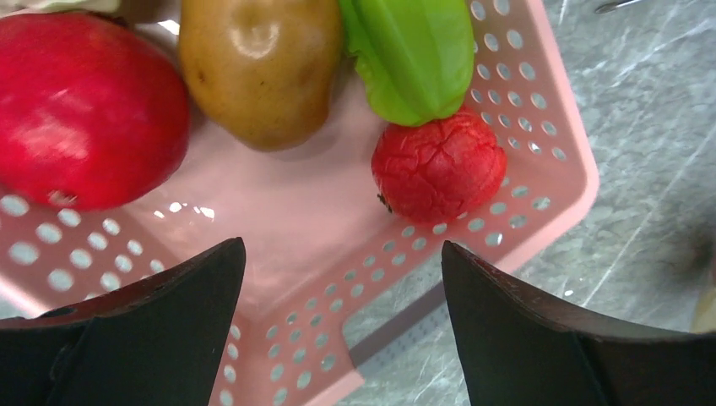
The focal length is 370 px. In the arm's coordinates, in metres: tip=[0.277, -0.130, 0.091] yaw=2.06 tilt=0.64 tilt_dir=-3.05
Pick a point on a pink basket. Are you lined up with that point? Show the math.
Pink basket: pixel (549, 153)
Spot straight below the gripper: (312, 197)
Gap right in the image ~ 0.105 m
Gap up in the image ~ 0.034 m
Image right, in the arm's axes = (cos(yaw), sin(yaw)) = (cos(2.06), sin(2.06)) = (-0.470, 0.883)
Image up, in the arm's axes = (-sin(yaw), cos(yaw)) = (-0.883, -0.470)
Move = gap right * image right + gap up * image up = 0.105 * (-0.470, 0.883) + 0.034 * (-0.883, -0.470) = (-0.079, 0.077) m
Goal = tip + move = (0.277, -0.130) + (-0.079, 0.077) = (0.198, -0.053) m
Length of the move = sqrt((-0.079)**2 + 0.077**2) = 0.110 m
Lined up (within 0.02 m)? 0.110 >= 0.02, so no
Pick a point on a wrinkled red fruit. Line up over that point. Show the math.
Wrinkled red fruit: pixel (439, 165)
Spot straight below the gripper: (312, 197)
Gap right in the image ~ 0.050 m
Gap up in the image ~ 0.029 m
Image right, in the arm's axes = (cos(yaw), sin(yaw)) = (cos(2.06), sin(2.06)) = (-0.470, 0.883)
Image up, in the arm's axes = (-sin(yaw), cos(yaw)) = (-0.883, -0.470)
Move = gap right * image right + gap up * image up = 0.050 * (-0.470, 0.883) + 0.029 * (-0.883, -0.470) = (-0.049, 0.031) m
Goal = tip + move = (0.277, -0.130) + (-0.049, 0.031) = (0.228, -0.099) m
Length of the move = sqrt((-0.049)**2 + 0.031**2) = 0.058 m
Lined up before the move (within 0.02 m)? 0.058 >= 0.02, so no
